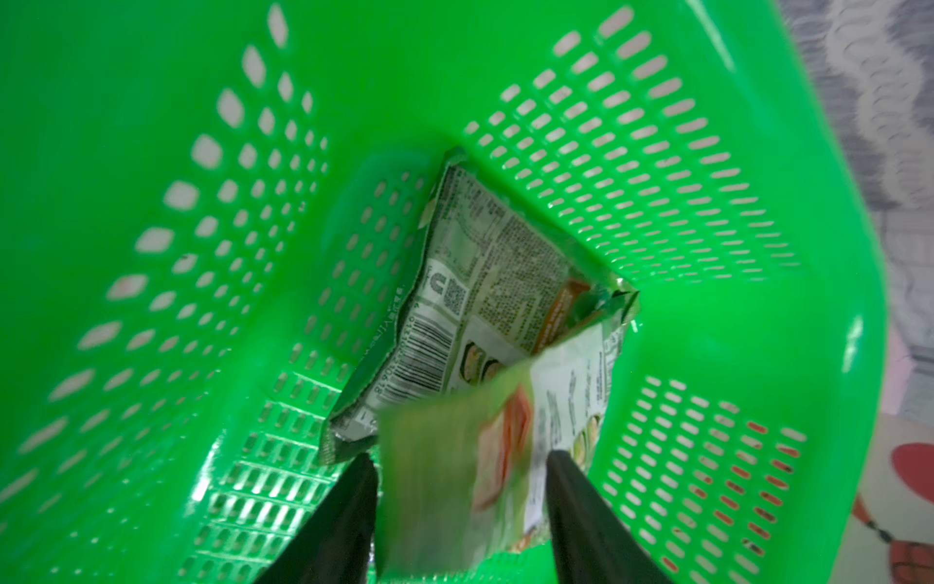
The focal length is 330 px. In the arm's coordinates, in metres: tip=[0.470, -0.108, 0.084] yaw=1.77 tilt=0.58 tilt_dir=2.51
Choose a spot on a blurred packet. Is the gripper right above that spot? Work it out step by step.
Blurred packet: pixel (439, 506)
Where the gripper would land: (461, 469)
Gap right in the image: about -0.012 m
Gap up in the image: about 0.001 m
Image right, in the arm's axes = (cos(yaw), sin(yaw)) = (cos(1.77), sin(1.77)) = (-0.198, 0.980)
Image up, in the arm's axes = (-sin(yaw), cos(yaw)) = (-0.980, -0.198)
Move = gap right * image right + gap up * image up = -0.012 * (-0.198, 0.980) + 0.001 * (-0.980, -0.198) = (0.001, -0.012) m
Target = tip + move = (0.470, -0.108) + (0.001, -0.012) = (0.471, -0.120) m
Distance to move = sqrt(0.001^2 + (-0.012)^2) = 0.012 m
Lined up (within 0.02 m)? 0.012 < 0.02, so yes
